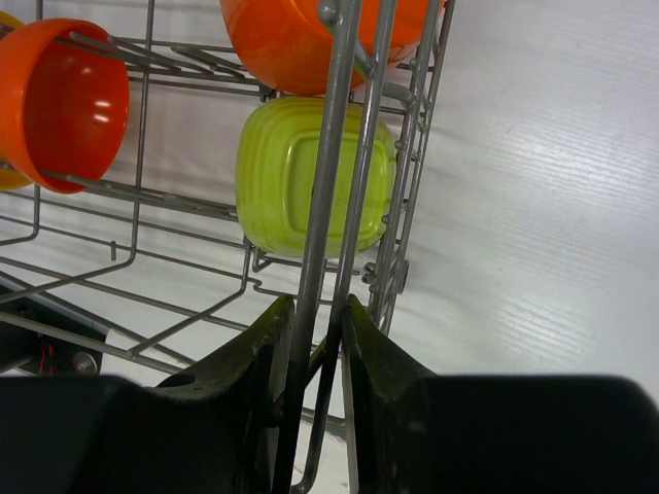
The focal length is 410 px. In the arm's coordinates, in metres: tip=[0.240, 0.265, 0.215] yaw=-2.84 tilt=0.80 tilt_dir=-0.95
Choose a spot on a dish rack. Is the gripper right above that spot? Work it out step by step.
Dish rack: pixel (183, 66)
Going straight down, the gripper lands at: (395, 245)
Gap right in the picture ≈ -0.150 m
Gap up in the picture ≈ 0.137 m
Picture right, in the arm's axes = (cos(yaw), sin(yaw)) = (cos(-2.84), sin(-2.84)) = (-0.955, -0.297)
Picture up, in the arm's axes = (-sin(yaw), cos(yaw)) = (0.297, -0.955)
Move = gap right × picture right + gap up × picture up = -0.150 × (-0.955, -0.297) + 0.137 × (0.297, -0.955) = (0.184, -0.086) m
Target = tip + move = (0.240, 0.265) + (0.184, -0.086) = (0.424, 0.179) m
Distance to move = √(0.184² + (-0.086)²) = 0.203 m
Lined up (within 0.02 m)? 0.203 ≥ 0.02, so no
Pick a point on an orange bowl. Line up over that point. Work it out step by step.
Orange bowl: pixel (65, 97)
Going straight down, the gripper lands at: (395, 245)
Gap right in the picture ≈ -0.215 m
Gap up in the picture ≈ 0.110 m
Picture right, in the arm's axes = (cos(yaw), sin(yaw)) = (cos(-2.84), sin(-2.84)) = (-0.955, -0.297)
Picture up, in the arm's axes = (-sin(yaw), cos(yaw)) = (0.297, -0.955)
Move = gap right × picture right + gap up × picture up = -0.215 × (-0.955, -0.297) + 0.110 × (0.297, -0.955) = (0.238, -0.041) m
Target = tip + move = (0.240, 0.265) + (0.238, -0.041) = (0.478, 0.224) m
Distance to move = √(0.238² + (-0.041)²) = 0.242 m
Lined up before moving (within 0.02 m)? 0.242 ≥ 0.02, so no
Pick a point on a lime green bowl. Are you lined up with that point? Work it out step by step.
Lime green bowl: pixel (280, 139)
Going straight down, the gripper lands at: (395, 245)
Gap right in the picture ≈ -0.039 m
Gap up in the picture ≈ 0.068 m
Picture right, in the arm's axes = (cos(yaw), sin(yaw)) = (cos(-2.84), sin(-2.84)) = (-0.955, -0.297)
Picture up, in the arm's axes = (-sin(yaw), cos(yaw)) = (0.297, -0.955)
Move = gap right × picture right + gap up × picture up = -0.039 × (-0.955, -0.297) + 0.068 × (0.297, -0.955) = (0.057, -0.053) m
Target = tip + move = (0.240, 0.265) + (0.057, -0.053) = (0.297, 0.212) m
Distance to move = √(0.057² + (-0.053)²) = 0.078 m
Lined up (within 0.02 m)? 0.078 ≥ 0.02, so no
